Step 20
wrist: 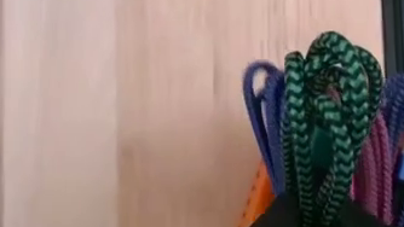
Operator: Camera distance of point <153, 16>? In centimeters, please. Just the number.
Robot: 21.0
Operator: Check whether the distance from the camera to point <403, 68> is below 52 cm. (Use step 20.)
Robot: Yes
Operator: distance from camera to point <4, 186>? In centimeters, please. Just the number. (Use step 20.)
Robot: 18.9
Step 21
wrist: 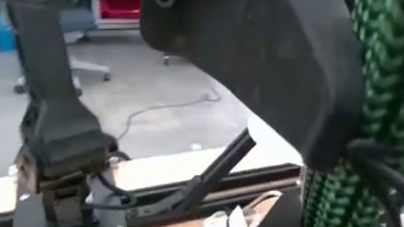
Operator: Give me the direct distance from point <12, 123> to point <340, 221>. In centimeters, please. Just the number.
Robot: 281.4
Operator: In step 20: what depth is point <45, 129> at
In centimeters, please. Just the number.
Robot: 19.5
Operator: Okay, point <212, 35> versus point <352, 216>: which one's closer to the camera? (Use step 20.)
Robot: point <352, 216>
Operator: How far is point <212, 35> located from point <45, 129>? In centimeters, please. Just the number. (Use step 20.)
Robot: 9.3
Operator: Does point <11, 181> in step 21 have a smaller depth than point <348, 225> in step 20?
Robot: No
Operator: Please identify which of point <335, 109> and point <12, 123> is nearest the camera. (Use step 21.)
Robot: point <335, 109>
